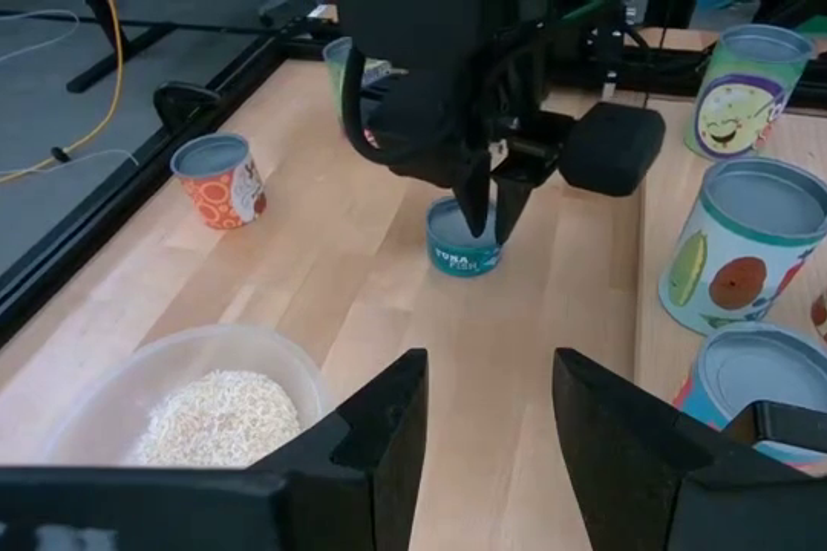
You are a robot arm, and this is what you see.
**sideways move needed to align with the teal can @ [763, 52]?**
225 millimetres to the right, approximately.

**In a straight line, how far is the bowl @ [95, 438] from the fingertips?**
approx 280 millimetres

**what's the forward distance to the teal can @ [763, 52] from the fingertips along the gripper's axis**
Approximately 302 millimetres.

**in gripper frame, up/down to the teal can @ [763, 52]?**
Shift 90 millimetres up to line up.

